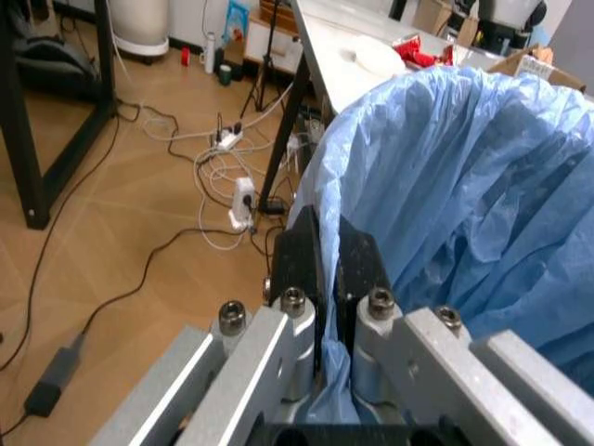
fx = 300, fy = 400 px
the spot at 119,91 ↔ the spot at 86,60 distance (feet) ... 0.9
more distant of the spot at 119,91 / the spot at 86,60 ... spot at 119,91
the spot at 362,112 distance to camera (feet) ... 0.4
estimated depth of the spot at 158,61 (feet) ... 7.1
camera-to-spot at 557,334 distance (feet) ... 0.6
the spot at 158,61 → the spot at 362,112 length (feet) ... 8.0
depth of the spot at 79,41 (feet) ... 6.7
